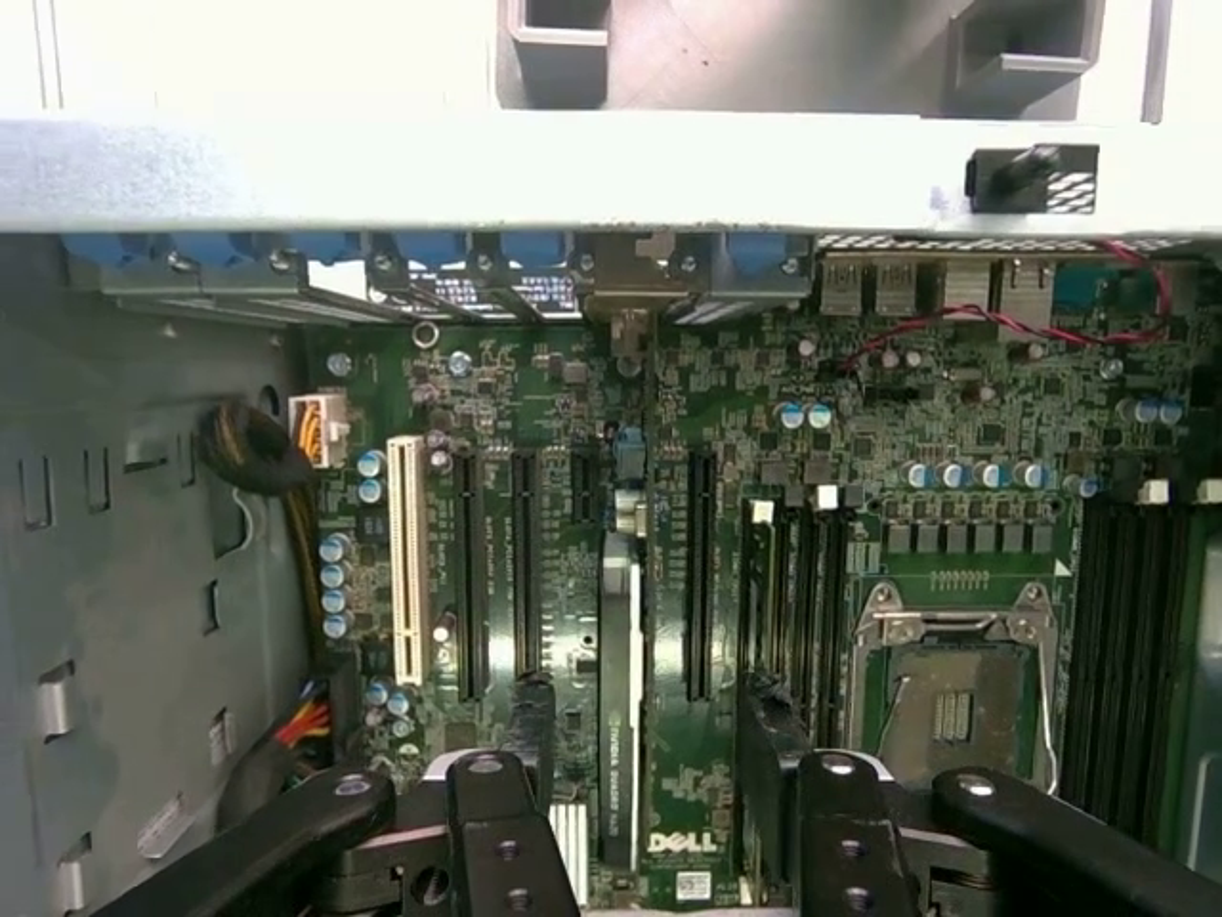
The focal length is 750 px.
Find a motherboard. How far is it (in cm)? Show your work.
Position in the image: (829, 491)
Edges: (332, 642), (1082, 543)
Apparent size = √((1082 - 332)² + (642 - 543)²) = 757 px
Physical size ≈ 27.4 cm
Depth = focal length · physical size / apparent size = 750 · 27.4 / 757 = 27.1 cm
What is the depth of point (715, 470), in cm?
25.7
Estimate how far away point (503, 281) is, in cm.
15.2
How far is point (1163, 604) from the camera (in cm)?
27.0
